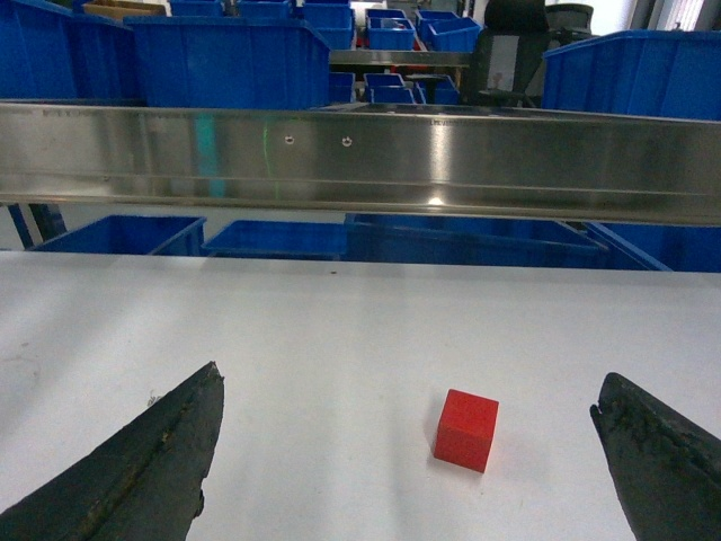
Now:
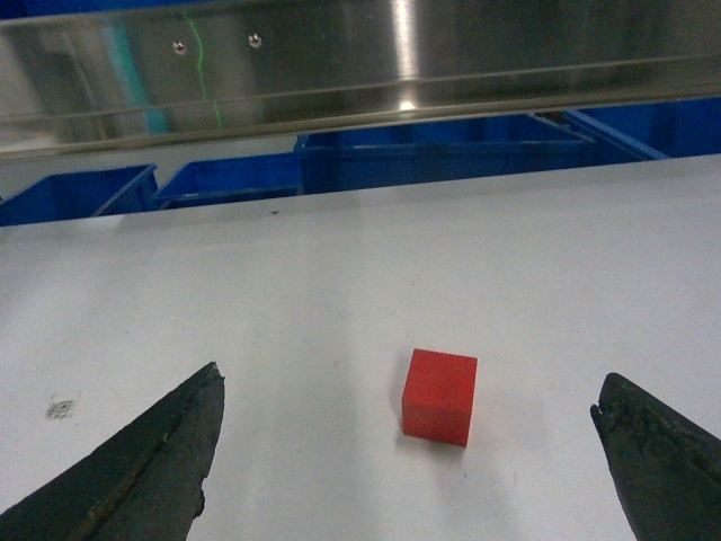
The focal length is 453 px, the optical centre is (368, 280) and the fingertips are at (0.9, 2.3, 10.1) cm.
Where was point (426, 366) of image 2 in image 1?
[458, 402]
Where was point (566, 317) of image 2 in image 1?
[574, 386]
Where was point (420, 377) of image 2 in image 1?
[453, 409]
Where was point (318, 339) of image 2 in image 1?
[366, 376]
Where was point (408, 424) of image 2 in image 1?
[438, 448]
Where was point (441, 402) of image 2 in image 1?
[468, 430]
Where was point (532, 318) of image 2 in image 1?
[545, 383]
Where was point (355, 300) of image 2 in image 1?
[398, 350]
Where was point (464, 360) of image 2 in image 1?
[489, 402]
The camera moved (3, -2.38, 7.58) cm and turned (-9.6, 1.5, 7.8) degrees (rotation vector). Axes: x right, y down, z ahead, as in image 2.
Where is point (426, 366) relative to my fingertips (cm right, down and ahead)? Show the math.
In image 1: (458, 402)
Lens distortion: small
With the camera's turn undone = (458, 402) rotated by (9.6, -1.5, -7.8) degrees = (454, 311)
Disparity in y = 311 - 366 = -55 px
Pixels from centre = 311 - 280 = 31 px
Depth = (focal length × move down - pixels from centre × move ahead) / disparity = (453 × (-2.38) - 31 × 7.58) / (-55) = (-1078.14 - 234.98) / (-55) = -1313.12 / (-55) = 23.9 cm
Right of the camera = (x - centre x) × depth / focal length = (426 - 368) × 23.9 / 453 = 3.1 cm
Down from the camera = (y - centre y) × depth / focal length = (366 - 280) × 23.9 / 453 = 4.5 cm
Offset = (right, down, depth) - fingertips = (3.1, 4.5, 23.9) - (0.9, 2.3, 10.1) = (2.2, 2.2, 13.8) cm
If I closed now, would that point be between the fingertips? no
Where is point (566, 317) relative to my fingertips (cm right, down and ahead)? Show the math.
In image 1: (574, 386)
Lens distortion: small
With the camera's turn undone = (574, 386) rotated by (9.6, -1.5, -7.8) degrees = (563, 281)
Disparity in y = 281 - 317 = -36 px
Pixels from centre = 281 - 280 = 1 px
Depth = (focal length × move down - pixels from centre × move ahead) / disparity = (453 × (-2.38) - 1 × 7.58) / (-36) = (-1078.14 - 7.58) / (-36) = -1085.72 / (-36) = 30.2 cm
Right of the camera = (x - centre x) × depth / focal length = (566 - 368) × 30.2 / 453 = 13.2 cm
Down from the camera = (y - centre y) × depth / focal length = (317 - 280) × 30.2 / 453 = 2.5 cm
Offset = (right, down, depth) - fingertips = (13.2, 2.5, 30.2) - (0.9, 2.3, 10.1) = (12.3, 0.2, 20.1) cm
If I closed now, would that point be between the fingertips? no
